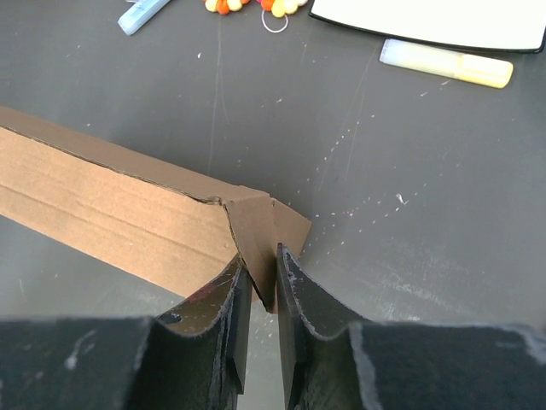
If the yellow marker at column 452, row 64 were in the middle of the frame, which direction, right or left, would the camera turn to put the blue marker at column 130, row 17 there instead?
Left
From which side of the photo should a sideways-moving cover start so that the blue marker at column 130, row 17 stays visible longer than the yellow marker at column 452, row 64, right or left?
Right
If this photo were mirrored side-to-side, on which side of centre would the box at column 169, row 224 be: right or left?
Right
